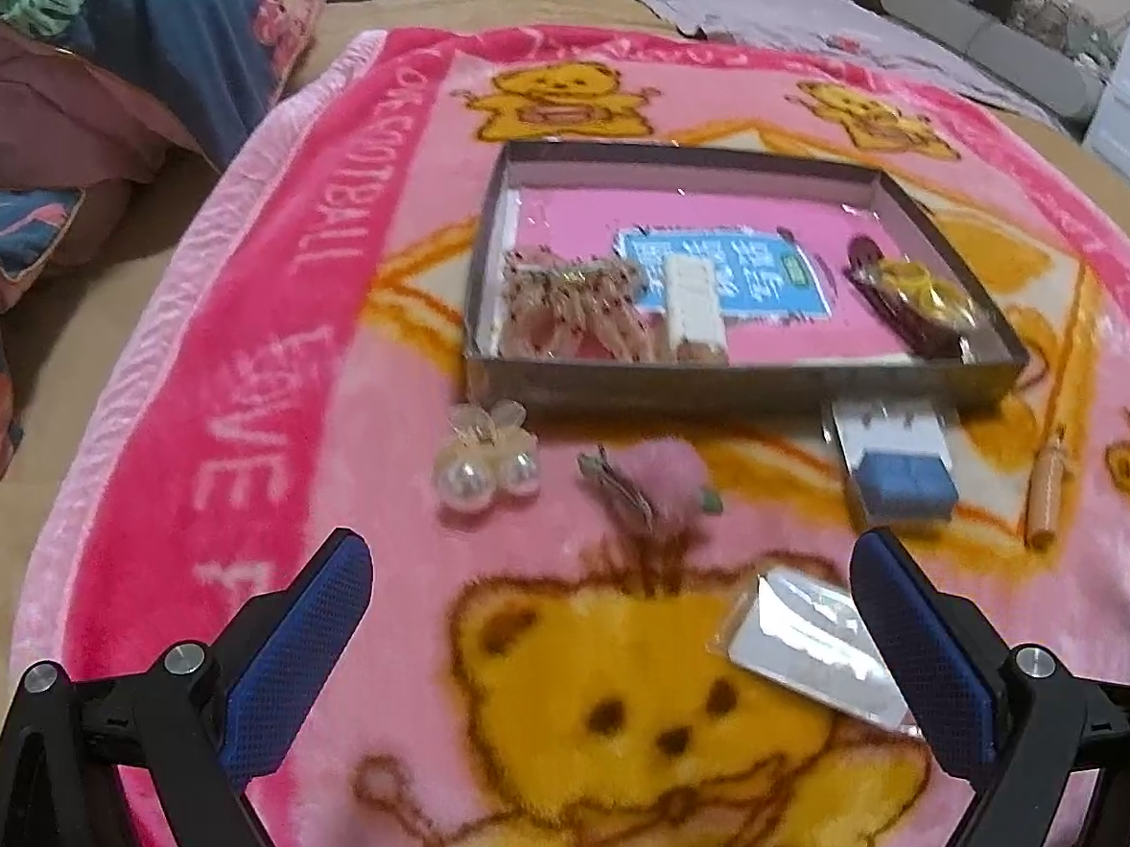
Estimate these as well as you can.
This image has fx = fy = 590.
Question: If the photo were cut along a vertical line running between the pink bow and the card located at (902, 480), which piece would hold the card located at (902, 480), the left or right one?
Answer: right

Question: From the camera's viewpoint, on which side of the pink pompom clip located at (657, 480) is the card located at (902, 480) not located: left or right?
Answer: left

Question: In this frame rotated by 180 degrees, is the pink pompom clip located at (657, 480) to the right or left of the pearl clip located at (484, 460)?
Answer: left

